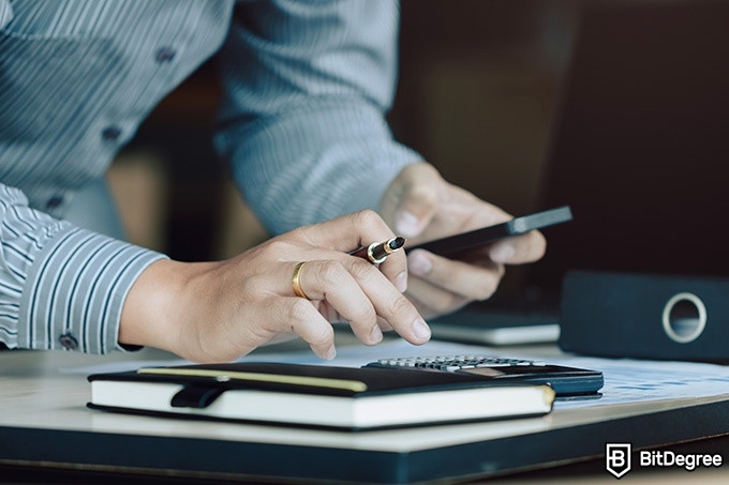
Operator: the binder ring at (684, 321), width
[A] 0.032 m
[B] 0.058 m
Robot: [A] 0.032 m
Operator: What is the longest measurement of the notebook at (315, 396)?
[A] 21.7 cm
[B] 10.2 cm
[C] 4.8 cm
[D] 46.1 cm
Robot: [A] 21.7 cm
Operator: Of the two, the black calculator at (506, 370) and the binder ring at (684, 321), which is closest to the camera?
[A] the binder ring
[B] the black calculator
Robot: [B] the black calculator
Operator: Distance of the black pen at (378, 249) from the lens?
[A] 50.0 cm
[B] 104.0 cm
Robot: [B] 104.0 cm
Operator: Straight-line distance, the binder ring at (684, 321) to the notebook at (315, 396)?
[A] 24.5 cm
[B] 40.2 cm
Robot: [B] 40.2 cm
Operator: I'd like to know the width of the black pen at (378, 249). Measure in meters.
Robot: 0.011 m
